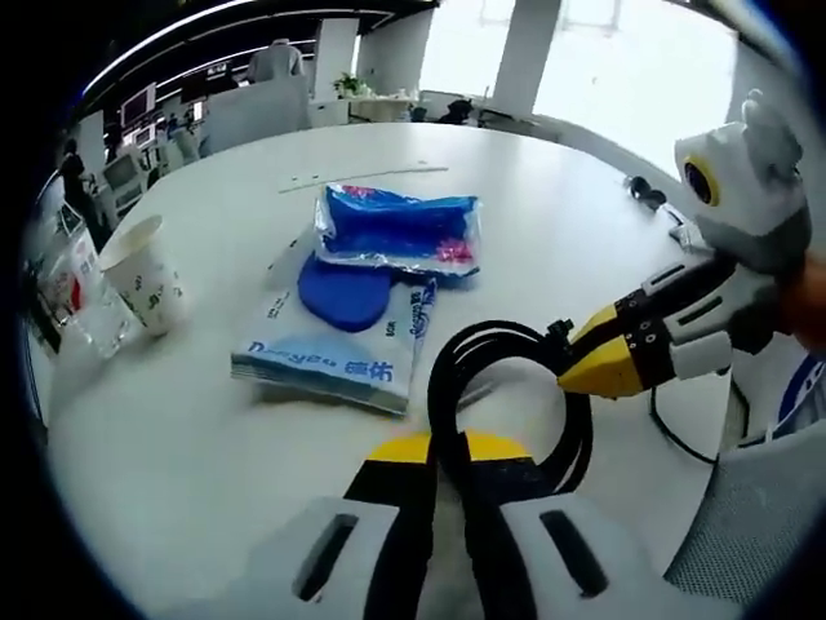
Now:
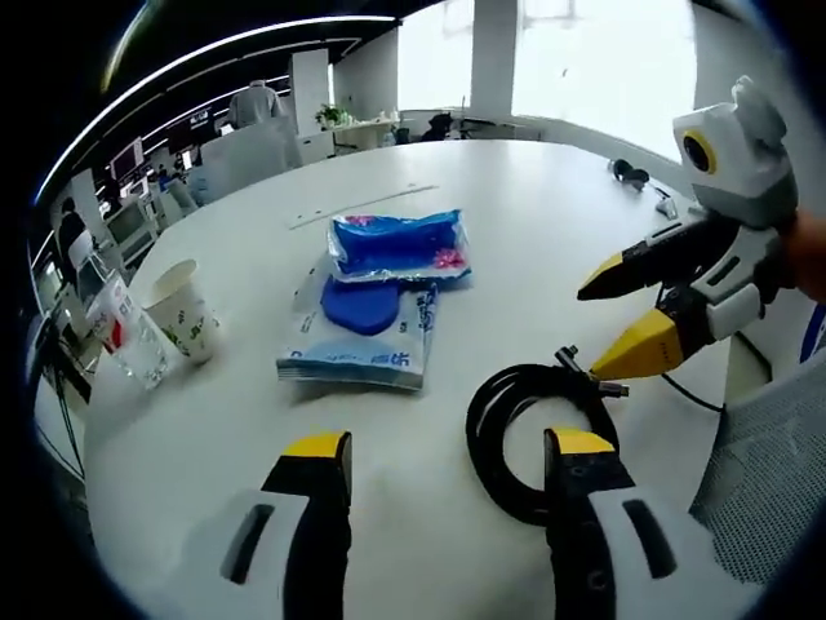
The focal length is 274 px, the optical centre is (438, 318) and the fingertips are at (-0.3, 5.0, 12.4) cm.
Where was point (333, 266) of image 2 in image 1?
[318, 240]
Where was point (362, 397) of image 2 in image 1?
[331, 411]
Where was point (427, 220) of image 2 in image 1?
[437, 203]
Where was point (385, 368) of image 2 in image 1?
[359, 383]
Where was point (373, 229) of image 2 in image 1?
[372, 204]
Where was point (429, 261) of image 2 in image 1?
[431, 251]
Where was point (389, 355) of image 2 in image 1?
[368, 364]
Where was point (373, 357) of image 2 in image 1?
[349, 363]
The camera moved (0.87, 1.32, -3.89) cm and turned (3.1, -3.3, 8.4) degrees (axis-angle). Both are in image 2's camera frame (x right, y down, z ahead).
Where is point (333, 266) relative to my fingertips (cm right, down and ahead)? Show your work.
In image 1: (318, 240)
Lens distortion: small
Without the rotation = (318, 240) rotated by (-3.1, 3.3, -8.4) degrees = (329, 274)
Shift in y = 274 - 266 = 8 px, too small to triangulate
Depth by eye ~ 24.0 cm
Right of the camera ~ -9.8 cm
Down from the camera ~ -4.9 cm
Offset = (right, down, depth) - fingertips = (-9.8, -4.9, 24.0) - (-0.3, 5.0, 12.4) = (-9.5, -9.9, 11.6) cm
Between the fingers? no
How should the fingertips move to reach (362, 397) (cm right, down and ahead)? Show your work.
In image 1: (331, 411)
Lens distortion: too large to triangulate
Depth by eye ~ 17.9 cm
Right of the camera ~ -5.3 cm
Down from the camera ~ 5.5 cm
Offset = (right, down, depth) - fingertips = (-5.3, 5.5, 17.9) - (-0.3, 5.0, 12.4) = (-5.0, 0.5, 5.5) cm
Between the fingers? no
